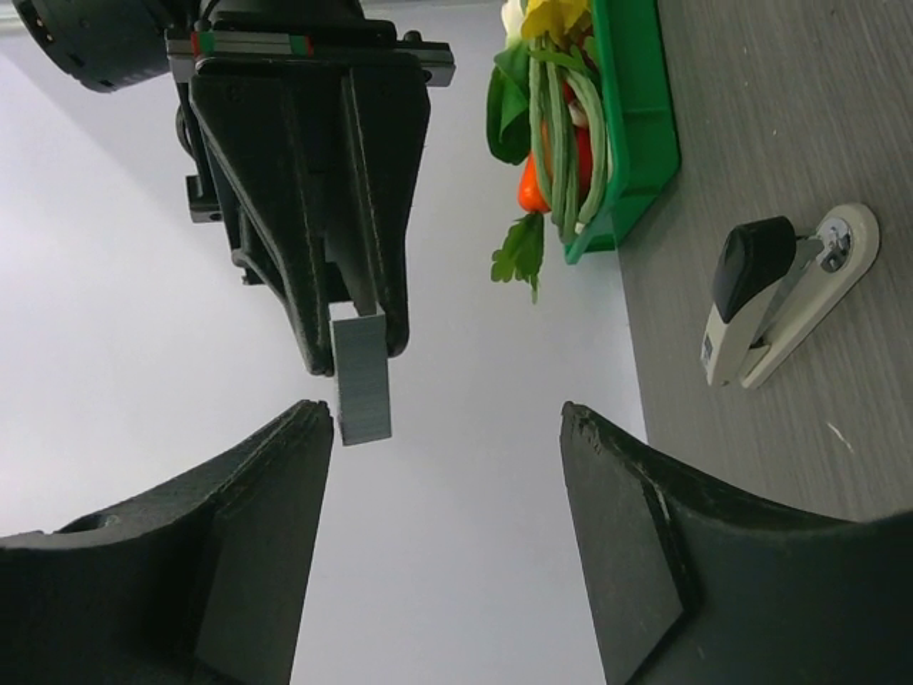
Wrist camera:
### distance camera the staples
Tell me briefly.
The camera is 13.1 centimetres from the staples.

### I'd like the real length of the stapler, please. Tell me briefly.
About 12.9 centimetres.

### From the camera, how far is the stapler? Tell me briefly.
Somewhere near 31.2 centimetres.

